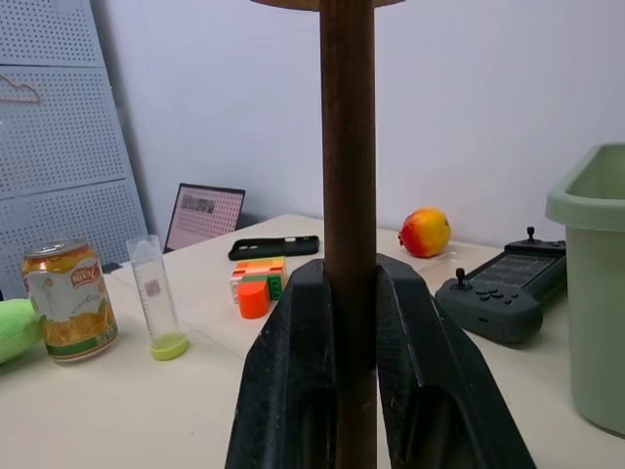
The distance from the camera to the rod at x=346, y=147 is 3.1 in.
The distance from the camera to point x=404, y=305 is 2.7 in.
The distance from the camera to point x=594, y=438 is 9.1 in.
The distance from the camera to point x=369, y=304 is 3.4 in.
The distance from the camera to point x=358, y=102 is 3.1 in.
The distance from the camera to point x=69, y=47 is 43.2 in.
